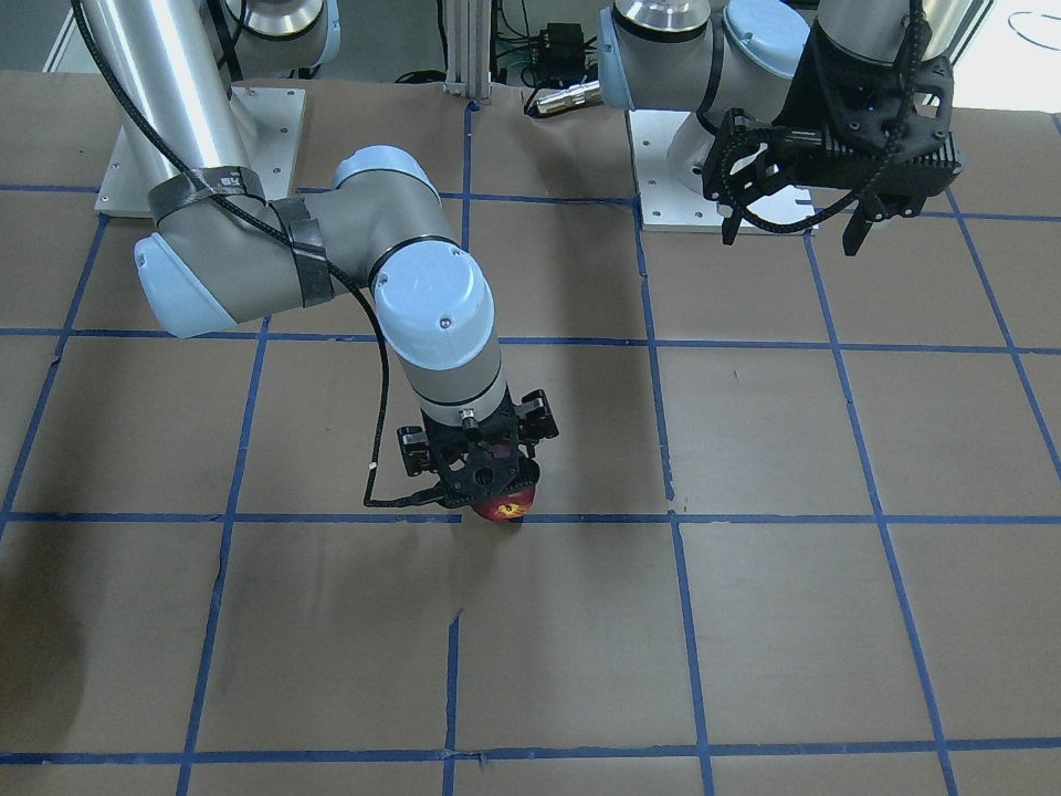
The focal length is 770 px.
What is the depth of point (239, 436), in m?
0.90
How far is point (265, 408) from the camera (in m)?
0.91
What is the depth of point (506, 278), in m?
1.03
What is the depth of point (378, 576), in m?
0.82
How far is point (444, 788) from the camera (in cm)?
71.9
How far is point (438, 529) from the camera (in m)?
0.84
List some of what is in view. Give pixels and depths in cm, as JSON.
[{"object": "aluminium frame post", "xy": [469, 22], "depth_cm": 109.0}]
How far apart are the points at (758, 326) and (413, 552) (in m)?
0.53
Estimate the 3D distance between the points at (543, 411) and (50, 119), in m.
0.94
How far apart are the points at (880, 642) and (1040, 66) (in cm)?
261.9
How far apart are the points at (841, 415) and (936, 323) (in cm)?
21.5
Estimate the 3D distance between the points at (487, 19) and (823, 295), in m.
0.61
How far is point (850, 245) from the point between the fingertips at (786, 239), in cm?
4.6
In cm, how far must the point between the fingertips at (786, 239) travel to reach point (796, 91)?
13.5
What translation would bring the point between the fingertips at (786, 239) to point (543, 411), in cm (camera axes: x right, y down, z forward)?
-18.2, 13.3, 11.4
